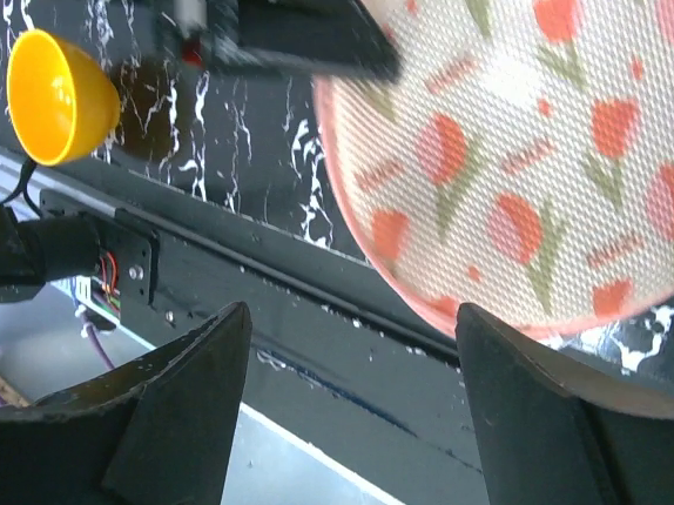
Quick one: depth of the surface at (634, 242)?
7.4 in
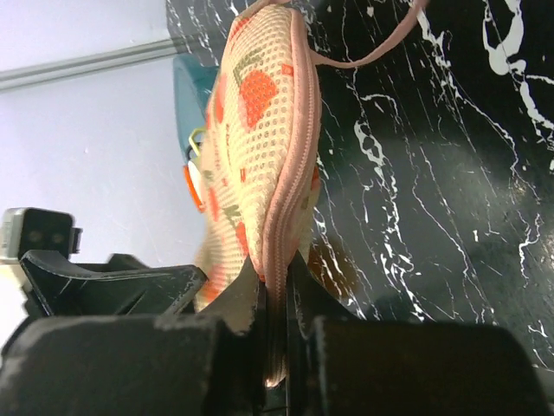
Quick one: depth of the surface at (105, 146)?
31.2 in
